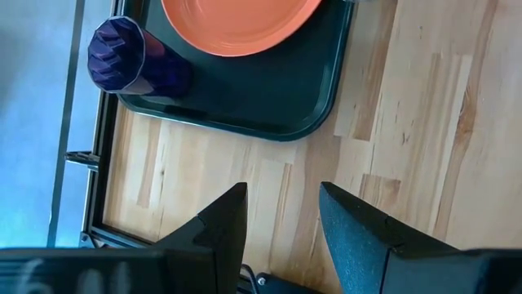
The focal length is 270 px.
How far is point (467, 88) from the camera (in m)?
0.295
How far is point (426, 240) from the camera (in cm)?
6.2
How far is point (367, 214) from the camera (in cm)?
7.7
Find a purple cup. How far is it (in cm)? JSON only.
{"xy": [126, 64], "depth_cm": 34.5}
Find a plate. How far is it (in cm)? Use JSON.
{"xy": [231, 28], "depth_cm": 37.5}
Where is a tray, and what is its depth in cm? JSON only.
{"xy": [262, 94], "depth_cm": 36.8}
